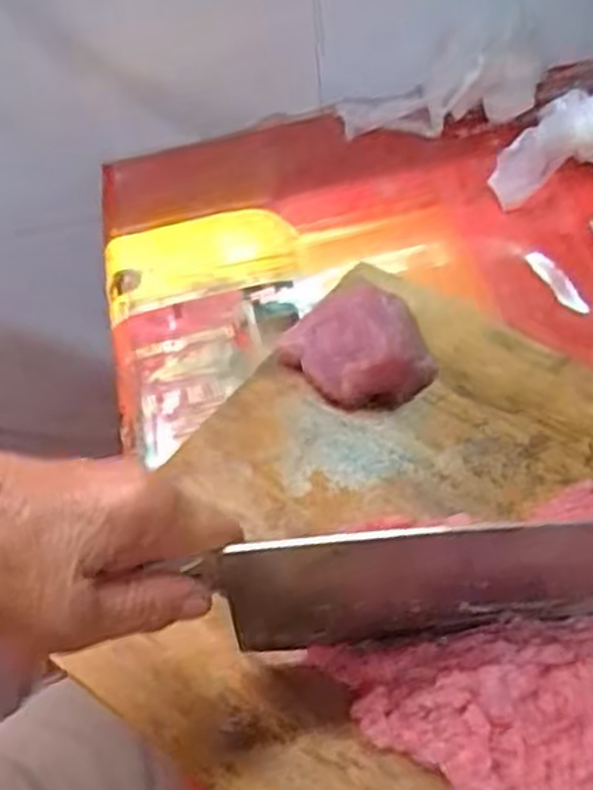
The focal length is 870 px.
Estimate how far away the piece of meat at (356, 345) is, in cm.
49.5
